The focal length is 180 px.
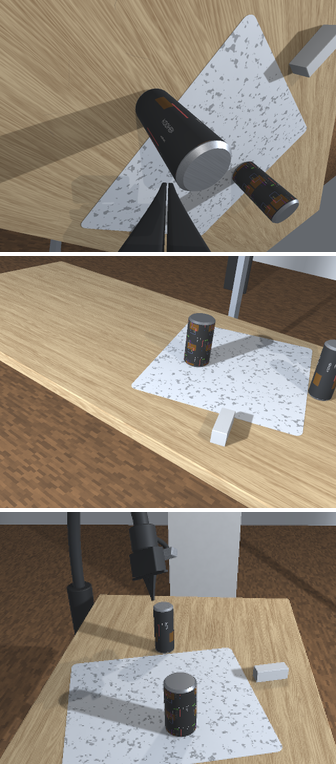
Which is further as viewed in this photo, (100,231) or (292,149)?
(292,149)

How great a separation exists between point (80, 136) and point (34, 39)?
11.2 centimetres

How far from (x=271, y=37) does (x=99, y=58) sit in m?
0.250

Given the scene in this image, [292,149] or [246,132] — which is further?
[292,149]

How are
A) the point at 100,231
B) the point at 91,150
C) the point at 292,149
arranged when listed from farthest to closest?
the point at 292,149 > the point at 100,231 > the point at 91,150

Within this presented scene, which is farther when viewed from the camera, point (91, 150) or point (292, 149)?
point (292, 149)

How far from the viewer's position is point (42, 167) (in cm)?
22.4

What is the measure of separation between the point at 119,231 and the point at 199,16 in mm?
402

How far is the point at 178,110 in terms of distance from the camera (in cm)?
17.3

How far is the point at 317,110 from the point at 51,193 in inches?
22.83

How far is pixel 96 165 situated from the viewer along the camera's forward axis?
0.840 ft

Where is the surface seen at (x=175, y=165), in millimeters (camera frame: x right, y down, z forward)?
(6, 30, 134)

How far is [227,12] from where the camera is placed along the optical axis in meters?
0.223

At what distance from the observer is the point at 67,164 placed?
236 millimetres

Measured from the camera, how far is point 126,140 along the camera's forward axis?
0.256 metres

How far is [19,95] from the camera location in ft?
0.587

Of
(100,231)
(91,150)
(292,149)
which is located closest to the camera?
(91,150)

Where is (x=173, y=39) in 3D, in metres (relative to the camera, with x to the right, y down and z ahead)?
(0.006, -0.103, 0.213)

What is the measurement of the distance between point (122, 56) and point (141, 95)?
5.0 cm

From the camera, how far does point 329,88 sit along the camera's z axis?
40.7 cm

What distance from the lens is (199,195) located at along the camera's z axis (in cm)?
40.7

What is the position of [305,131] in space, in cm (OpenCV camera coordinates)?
(36.2, 1.7, 46.4)

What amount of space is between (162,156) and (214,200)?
35.7 centimetres
